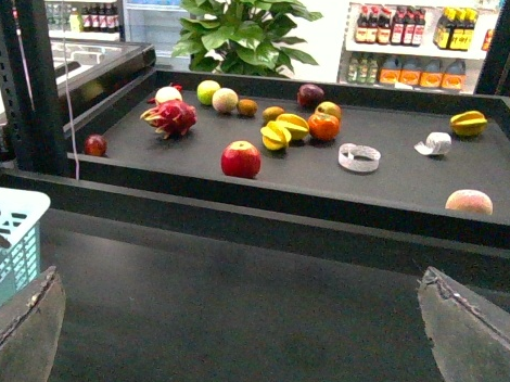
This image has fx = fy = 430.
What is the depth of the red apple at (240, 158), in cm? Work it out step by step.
Actual size ~ 9.1 cm
Edges: (222, 156), (260, 161)
Size in pixels = sqrt((260 - 222)**2 + (161 - 156)**2) = 38 px
Depth = focal length * actual size / size in pixels = 430 * 9.1 / 38 = 103.0 cm
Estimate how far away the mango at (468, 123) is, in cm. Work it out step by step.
Actual size ~ 7.7 cm
Edges: (465, 111), (472, 137)
Size in pixels = sqrt((472 - 465)**2 + (137 - 111)**2) = 27 px
Depth = focal length * actual size / size in pixels = 430 * 7.7 / 27 = 122.6 cm
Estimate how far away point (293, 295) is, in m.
0.699
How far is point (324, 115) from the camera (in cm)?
118.6
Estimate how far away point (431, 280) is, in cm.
9.7
